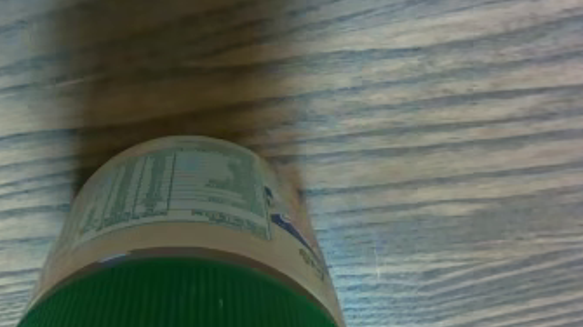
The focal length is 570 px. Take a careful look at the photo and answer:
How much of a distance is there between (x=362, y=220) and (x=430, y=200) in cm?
1.9

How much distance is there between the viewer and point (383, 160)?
15.7 cm

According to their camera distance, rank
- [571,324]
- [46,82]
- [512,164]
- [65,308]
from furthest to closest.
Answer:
[571,324] > [512,164] > [46,82] > [65,308]

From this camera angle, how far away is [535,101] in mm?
156

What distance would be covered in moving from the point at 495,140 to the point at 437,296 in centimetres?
5.0

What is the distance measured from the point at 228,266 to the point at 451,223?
0.099 m

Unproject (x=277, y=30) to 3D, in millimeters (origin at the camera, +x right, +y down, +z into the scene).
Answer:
(-4, -31, 140)

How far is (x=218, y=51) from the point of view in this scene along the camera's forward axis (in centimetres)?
13.9

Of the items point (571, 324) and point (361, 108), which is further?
point (571, 324)

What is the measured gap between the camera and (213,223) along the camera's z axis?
9.5 cm

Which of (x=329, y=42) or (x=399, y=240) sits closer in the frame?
(x=329, y=42)

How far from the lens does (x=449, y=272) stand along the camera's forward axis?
6.86 inches

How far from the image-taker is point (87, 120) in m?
0.141

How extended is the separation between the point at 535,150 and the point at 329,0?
6.9 cm

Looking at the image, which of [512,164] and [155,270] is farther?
[512,164]

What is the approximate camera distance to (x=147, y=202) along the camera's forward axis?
0.329ft

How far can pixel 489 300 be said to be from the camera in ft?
0.591

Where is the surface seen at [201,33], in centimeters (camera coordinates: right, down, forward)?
(-2.2, -3.1, 13.7)

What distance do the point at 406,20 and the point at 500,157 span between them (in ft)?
0.152

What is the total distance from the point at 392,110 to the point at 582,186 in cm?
5.9

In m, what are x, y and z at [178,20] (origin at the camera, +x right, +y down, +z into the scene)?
(-0.027, -0.034, 0.135)

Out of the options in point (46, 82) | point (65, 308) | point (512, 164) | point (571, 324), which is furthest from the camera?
point (571, 324)

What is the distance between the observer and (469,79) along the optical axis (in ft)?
0.497
